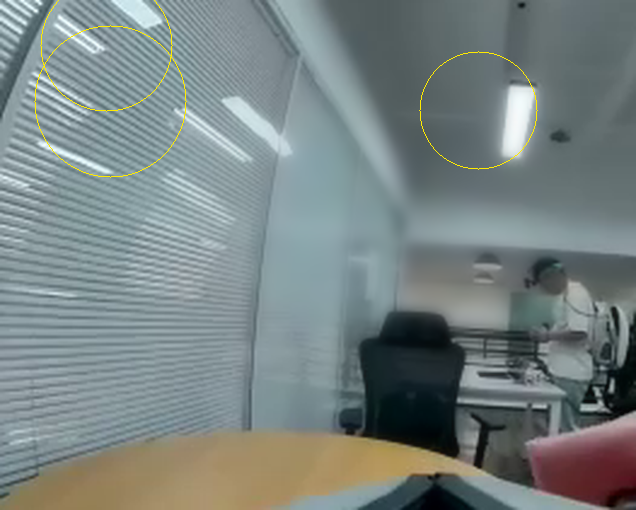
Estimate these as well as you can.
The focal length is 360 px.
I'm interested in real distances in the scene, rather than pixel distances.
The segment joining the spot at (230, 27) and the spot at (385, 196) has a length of 2.69m.
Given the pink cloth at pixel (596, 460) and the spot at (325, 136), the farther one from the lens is the spot at (325, 136).
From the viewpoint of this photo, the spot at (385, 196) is 3.87m away.
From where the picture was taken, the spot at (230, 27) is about 1.42m away.
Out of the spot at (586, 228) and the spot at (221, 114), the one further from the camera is the spot at (586, 228).
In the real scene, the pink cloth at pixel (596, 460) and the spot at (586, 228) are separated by 5.04m, point to point.
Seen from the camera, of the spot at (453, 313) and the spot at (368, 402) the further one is the spot at (453, 313).
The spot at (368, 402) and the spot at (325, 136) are 1.61m apart.
